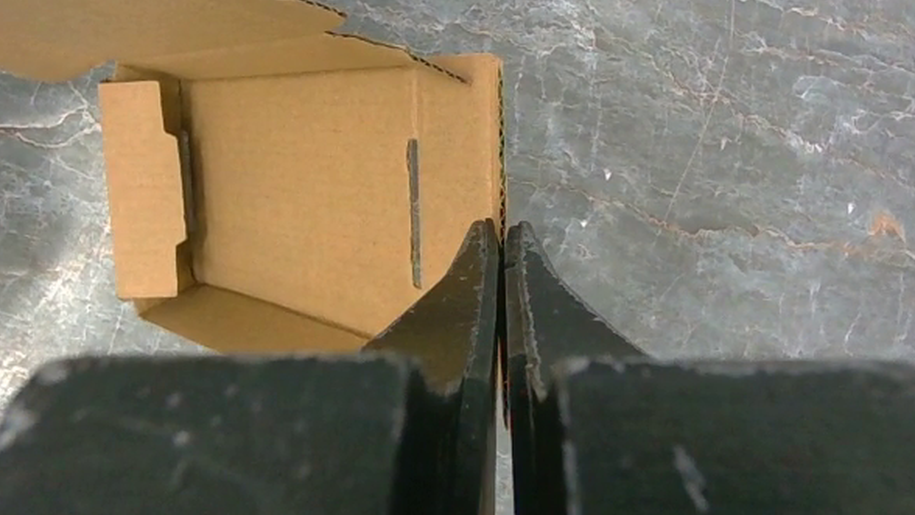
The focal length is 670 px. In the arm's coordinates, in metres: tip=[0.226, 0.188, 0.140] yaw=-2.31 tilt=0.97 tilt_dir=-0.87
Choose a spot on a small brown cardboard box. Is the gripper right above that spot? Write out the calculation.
Small brown cardboard box: pixel (305, 175)
Going straight down, the gripper lands at: (444, 224)
Offset right in the image ≈ -0.050 m
Offset up in the image ≈ 0.016 m
Image right, in the arm's axes = (cos(yaw), sin(yaw)) = (cos(-2.31), sin(-2.31)) = (-0.674, -0.739)
Image up, in the arm's axes = (-sin(yaw), cos(yaw)) = (0.739, -0.674)
Move = offset right × image right + offset up × image up = -0.050 × (-0.674, -0.739) + 0.016 × (0.739, -0.674) = (0.046, 0.026) m
New position = tip + move = (0.226, 0.188) + (0.046, 0.026) = (0.272, 0.214) m
Distance to move = √(0.046² + 0.026²) = 0.053 m
Lined up (within 0.02 m)? 0.053 ≥ 0.02, so no
